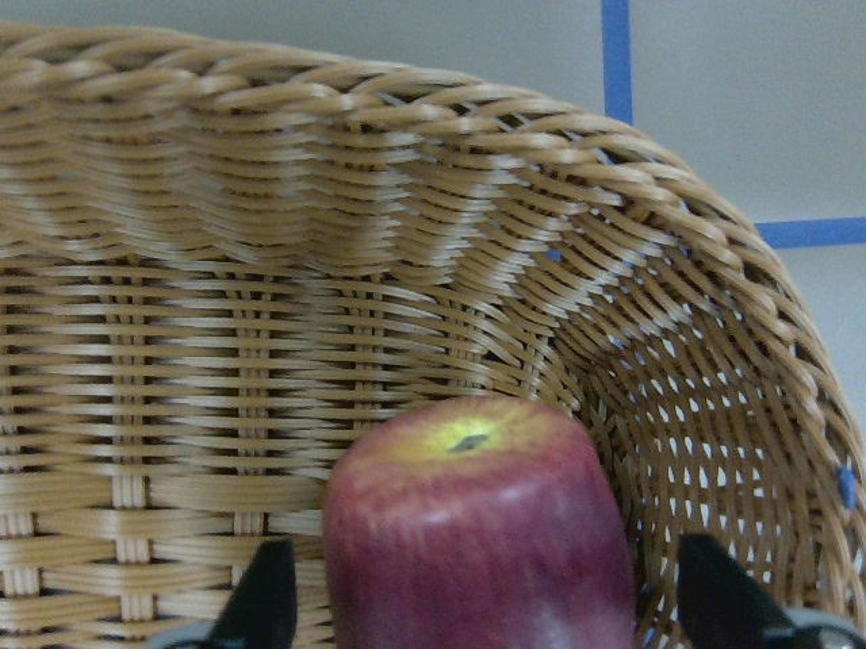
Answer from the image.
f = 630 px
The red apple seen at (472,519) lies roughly 2.4 centimeters from the fingertips.
